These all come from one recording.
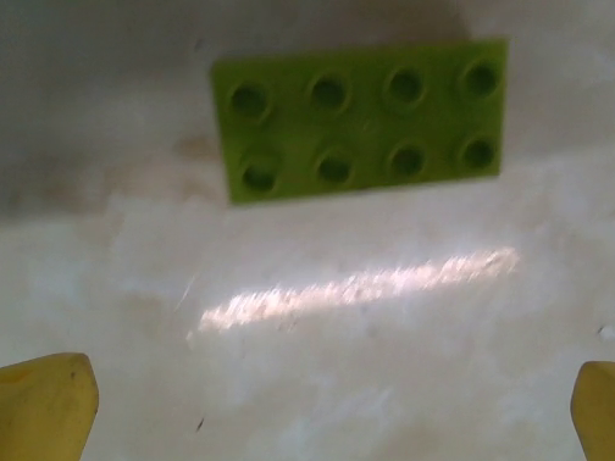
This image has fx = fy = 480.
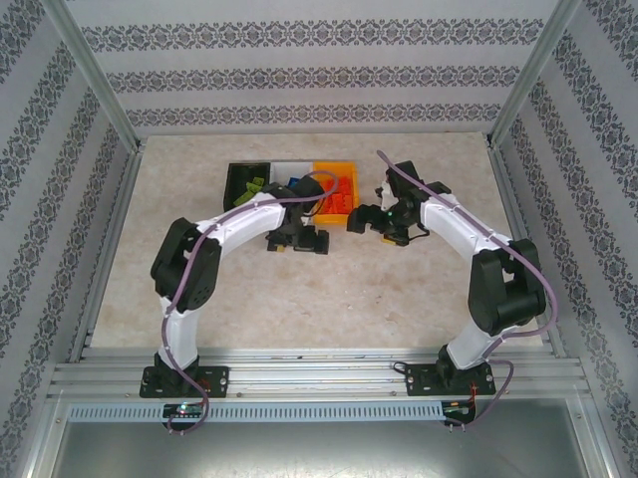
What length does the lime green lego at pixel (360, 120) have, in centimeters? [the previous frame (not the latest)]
6.2cm end to end.
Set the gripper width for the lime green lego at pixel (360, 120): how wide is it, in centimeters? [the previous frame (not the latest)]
The lime green lego at pixel (360, 120): about 3.0cm.
